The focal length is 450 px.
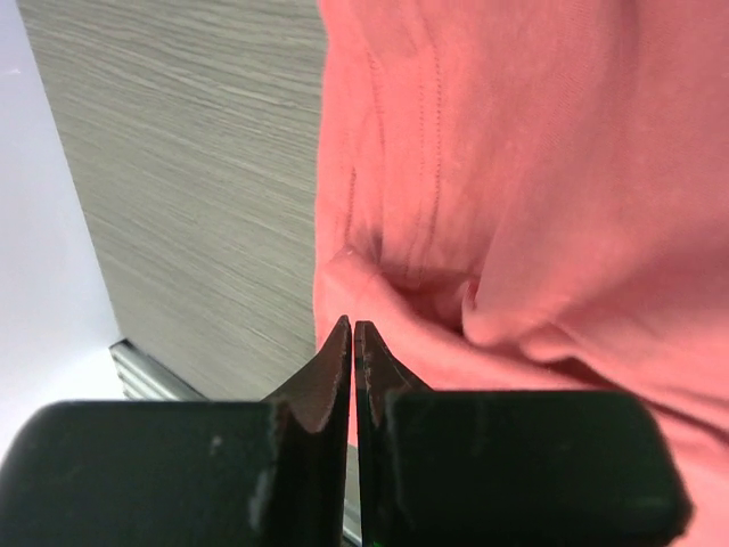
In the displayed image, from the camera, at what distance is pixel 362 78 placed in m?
0.16

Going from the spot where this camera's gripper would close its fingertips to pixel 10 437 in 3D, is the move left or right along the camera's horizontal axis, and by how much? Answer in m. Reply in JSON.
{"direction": "left", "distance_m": 0.022}

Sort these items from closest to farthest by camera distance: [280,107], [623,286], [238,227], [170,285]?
[623,286]
[280,107]
[238,227]
[170,285]

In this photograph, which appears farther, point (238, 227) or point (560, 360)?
point (238, 227)

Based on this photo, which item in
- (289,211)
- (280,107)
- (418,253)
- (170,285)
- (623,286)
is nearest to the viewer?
(623,286)

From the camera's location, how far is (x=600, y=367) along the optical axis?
0.14m

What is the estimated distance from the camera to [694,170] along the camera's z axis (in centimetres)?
11.5

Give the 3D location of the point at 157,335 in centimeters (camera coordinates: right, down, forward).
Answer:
(-18.2, 5.2, 39.0)

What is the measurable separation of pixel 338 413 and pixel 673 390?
0.11 meters

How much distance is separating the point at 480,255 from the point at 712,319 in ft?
0.23

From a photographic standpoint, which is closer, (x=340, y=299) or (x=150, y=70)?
(x=340, y=299)

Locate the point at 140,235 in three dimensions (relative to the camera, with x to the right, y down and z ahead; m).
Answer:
(-0.165, -0.030, 0.326)

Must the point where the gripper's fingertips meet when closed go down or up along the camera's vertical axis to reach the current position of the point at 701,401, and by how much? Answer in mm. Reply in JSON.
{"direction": "down", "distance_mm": 19}

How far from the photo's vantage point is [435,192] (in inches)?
6.39

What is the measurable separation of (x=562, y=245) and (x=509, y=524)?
0.12 m

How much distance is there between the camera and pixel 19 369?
398mm

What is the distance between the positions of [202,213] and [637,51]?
9.03 inches

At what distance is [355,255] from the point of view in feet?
0.62

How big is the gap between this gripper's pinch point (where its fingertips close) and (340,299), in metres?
0.04

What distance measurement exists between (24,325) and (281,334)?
0.27 meters

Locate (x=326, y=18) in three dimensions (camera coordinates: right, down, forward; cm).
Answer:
(-1.3, -8.8, 15.2)

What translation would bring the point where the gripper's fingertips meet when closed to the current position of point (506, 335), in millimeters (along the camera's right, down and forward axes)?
(52, 3, 6)

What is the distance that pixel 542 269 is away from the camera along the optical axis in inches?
5.60

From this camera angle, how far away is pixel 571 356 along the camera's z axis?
0.15 metres

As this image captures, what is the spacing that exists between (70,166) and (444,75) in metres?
0.33

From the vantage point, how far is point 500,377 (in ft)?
0.52

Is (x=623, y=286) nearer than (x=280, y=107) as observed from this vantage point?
Yes
